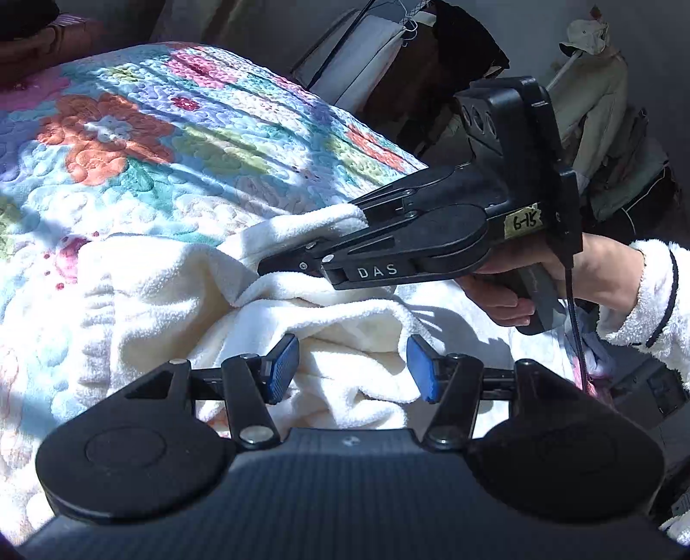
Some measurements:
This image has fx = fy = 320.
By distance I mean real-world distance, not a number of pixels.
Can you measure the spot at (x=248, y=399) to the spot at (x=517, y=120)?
My estimate is 14.7 cm.
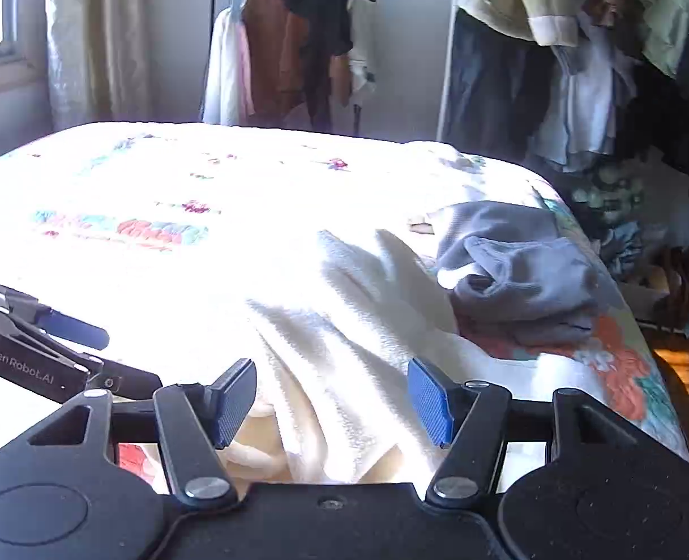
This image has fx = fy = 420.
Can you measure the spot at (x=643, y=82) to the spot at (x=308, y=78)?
My estimate is 108.0 cm.
